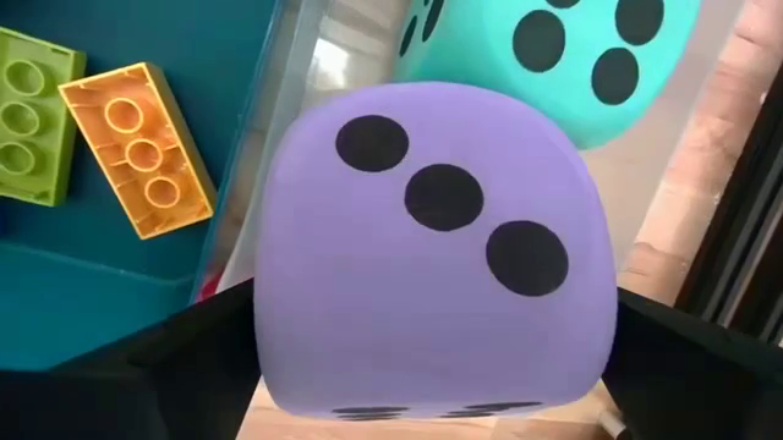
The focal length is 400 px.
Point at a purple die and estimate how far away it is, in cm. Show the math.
Position in the image: (431, 249)
Edge pixels: (257, 254), (611, 245)
Size in pixels = √((611 - 257)² + (254 - 245)²) = 354 px
True size ≈ 7.0 cm
Depth = focal length × true size / size in pixels = 400 × 7.0 / 354 = 7.9 cm
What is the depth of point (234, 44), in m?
0.175
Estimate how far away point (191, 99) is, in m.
0.177
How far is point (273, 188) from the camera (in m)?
0.077
